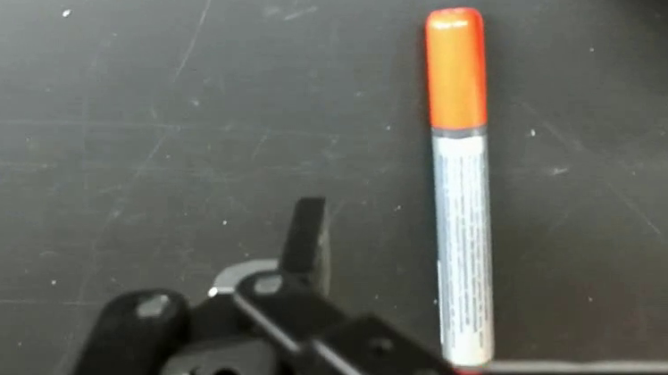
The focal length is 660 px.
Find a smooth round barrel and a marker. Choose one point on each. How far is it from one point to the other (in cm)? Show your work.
Smooth round barrel: pixel (465, 248), depth ≈ 22.0 cm
Marker: pixel (462, 187), depth ≈ 21.4 cm
Difference in the image plane ≈ 2.1 cm
Depth difference = 22.0 − 21.4 = 0.6 cm
Straight-line distance = √(difference in the image plane² + depth difference²) = √(2.1² + 0.6²) = 2.2 cm
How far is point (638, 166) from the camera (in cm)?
23.3
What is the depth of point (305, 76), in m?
0.22
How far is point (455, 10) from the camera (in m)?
0.20
